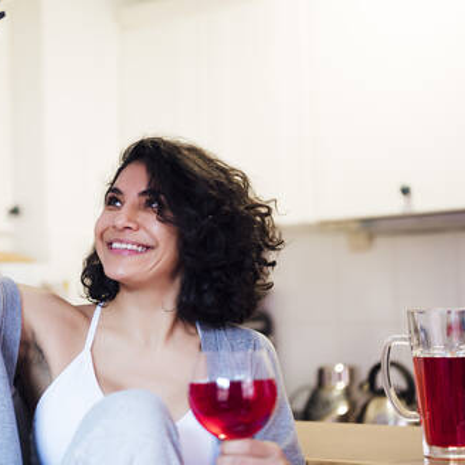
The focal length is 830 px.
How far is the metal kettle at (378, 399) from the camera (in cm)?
254.3
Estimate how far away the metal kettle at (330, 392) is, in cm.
268.0
